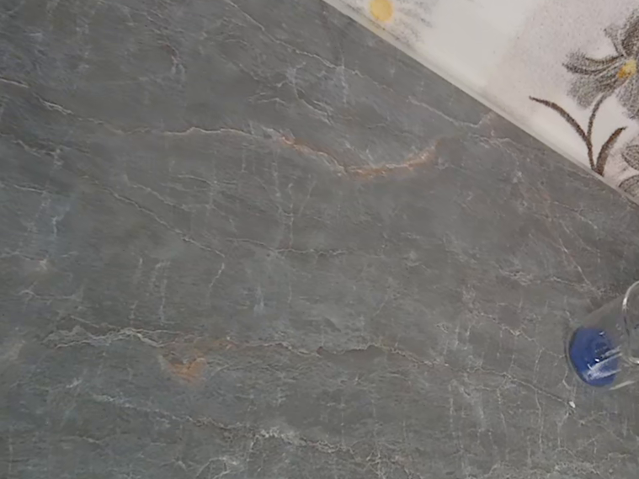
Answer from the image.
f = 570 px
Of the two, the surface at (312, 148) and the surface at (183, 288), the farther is the surface at (312, 148).
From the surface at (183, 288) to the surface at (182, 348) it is 3.1 cm.
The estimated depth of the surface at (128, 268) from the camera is 32.5 cm.
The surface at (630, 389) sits 36.7 cm from the camera.
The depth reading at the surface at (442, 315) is 35.7 cm.
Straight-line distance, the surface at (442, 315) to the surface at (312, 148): 13.1 cm.
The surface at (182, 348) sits 31.3 cm from the camera.
